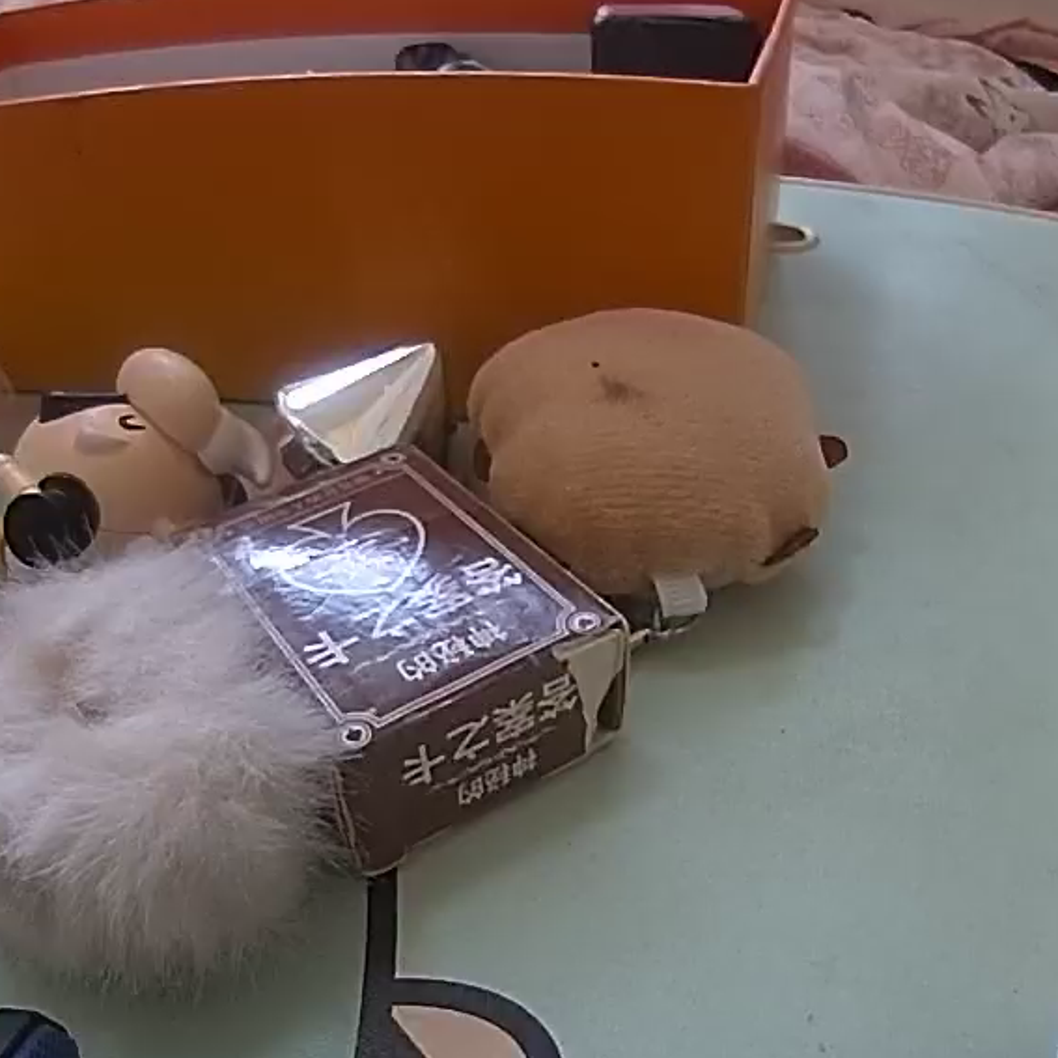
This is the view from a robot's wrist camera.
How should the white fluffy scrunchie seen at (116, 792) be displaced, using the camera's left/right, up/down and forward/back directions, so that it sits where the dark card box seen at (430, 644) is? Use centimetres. right: 2.9 centimetres; up: 1.5 centimetres; forward: 2.4 centimetres
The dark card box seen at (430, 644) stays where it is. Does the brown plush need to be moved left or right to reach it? left
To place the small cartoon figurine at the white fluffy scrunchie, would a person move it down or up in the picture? down
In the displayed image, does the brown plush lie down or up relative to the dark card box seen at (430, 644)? up
